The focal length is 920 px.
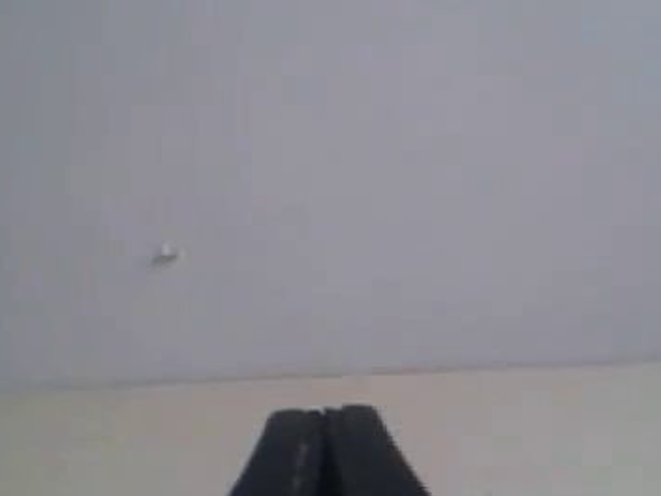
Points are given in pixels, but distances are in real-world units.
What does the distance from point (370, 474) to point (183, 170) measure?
0.689 m

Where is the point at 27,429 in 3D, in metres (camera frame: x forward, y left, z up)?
(0.821, 0.268, -0.160)

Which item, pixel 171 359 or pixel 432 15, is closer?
pixel 432 15

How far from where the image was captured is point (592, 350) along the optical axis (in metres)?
0.707

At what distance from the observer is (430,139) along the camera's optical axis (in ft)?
2.265

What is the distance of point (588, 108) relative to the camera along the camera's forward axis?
646mm

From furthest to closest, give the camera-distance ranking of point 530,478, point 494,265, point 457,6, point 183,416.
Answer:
point 183,416
point 494,265
point 457,6
point 530,478

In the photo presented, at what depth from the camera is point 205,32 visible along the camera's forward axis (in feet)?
2.359

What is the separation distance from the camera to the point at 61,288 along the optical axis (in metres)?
0.855

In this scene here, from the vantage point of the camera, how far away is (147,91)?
0.754 m

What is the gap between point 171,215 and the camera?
788mm

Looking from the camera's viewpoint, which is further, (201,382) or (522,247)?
(201,382)

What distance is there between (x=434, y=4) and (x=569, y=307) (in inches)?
9.66

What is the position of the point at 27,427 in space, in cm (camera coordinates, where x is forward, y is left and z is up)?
(82.6, 27.0, -15.9)

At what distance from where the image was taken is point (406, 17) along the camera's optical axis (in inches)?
26.14

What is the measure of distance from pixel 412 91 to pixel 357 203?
0.101m

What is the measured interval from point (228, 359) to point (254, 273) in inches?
3.55

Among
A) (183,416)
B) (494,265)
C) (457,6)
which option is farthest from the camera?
(183,416)

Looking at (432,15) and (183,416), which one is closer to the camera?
(432,15)

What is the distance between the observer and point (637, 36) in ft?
2.032

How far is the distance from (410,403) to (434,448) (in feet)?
0.244

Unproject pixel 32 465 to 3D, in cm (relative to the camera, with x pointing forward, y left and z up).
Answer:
(74.9, 24.0, -17.4)

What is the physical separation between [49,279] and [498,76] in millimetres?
454
